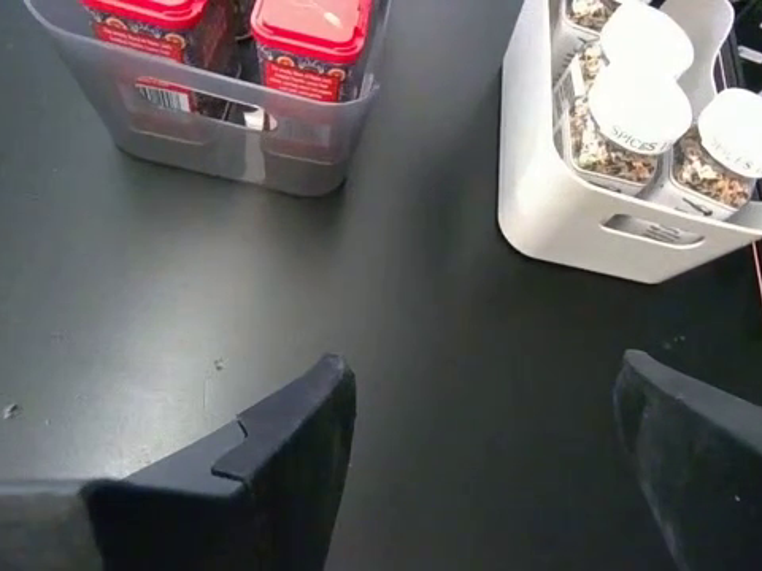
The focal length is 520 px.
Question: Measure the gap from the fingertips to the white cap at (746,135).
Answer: 0.206 metres from the fingertips.

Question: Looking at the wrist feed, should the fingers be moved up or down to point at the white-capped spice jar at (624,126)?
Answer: I'd say up.

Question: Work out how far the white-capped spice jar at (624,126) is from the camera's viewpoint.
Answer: The depth is 0.223 metres.

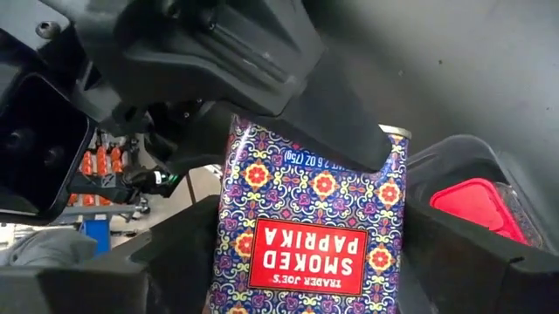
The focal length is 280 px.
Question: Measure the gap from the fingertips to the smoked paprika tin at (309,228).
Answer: 0.021 metres from the fingertips.

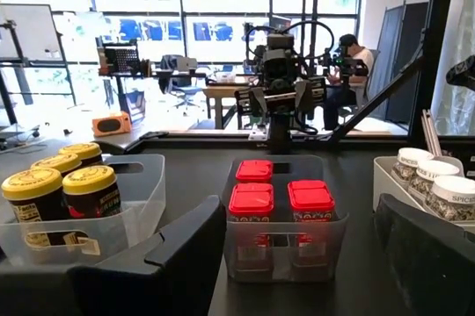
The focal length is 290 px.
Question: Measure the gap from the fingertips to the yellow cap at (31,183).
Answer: 0.326 metres from the fingertips.

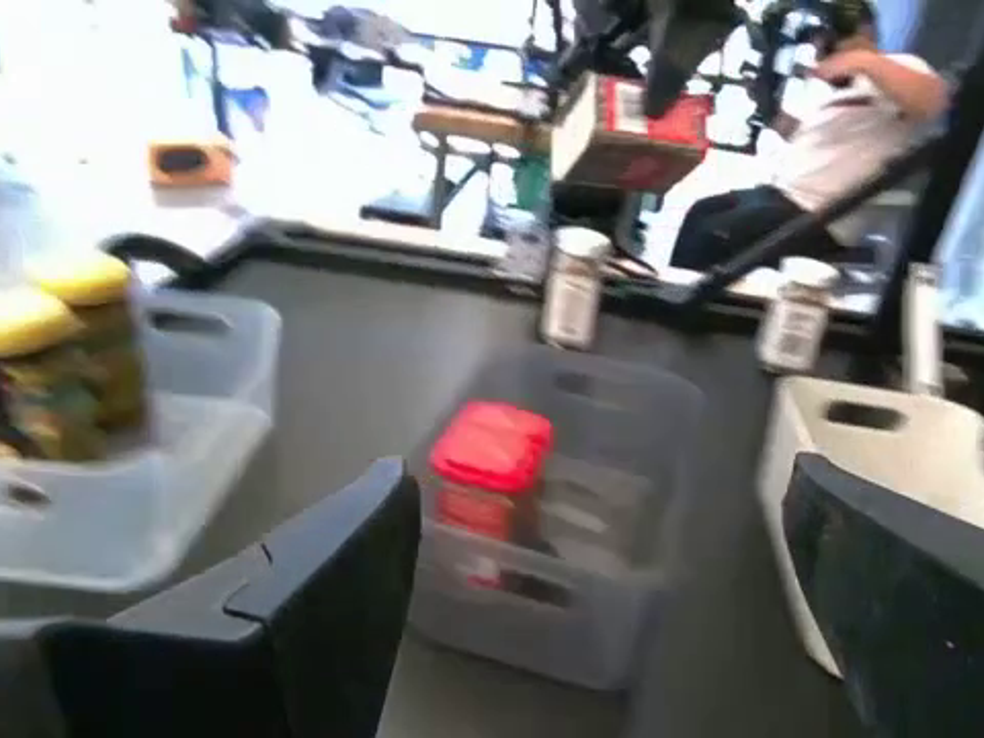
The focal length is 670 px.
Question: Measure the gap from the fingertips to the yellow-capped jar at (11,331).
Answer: 0.341 metres from the fingertips.

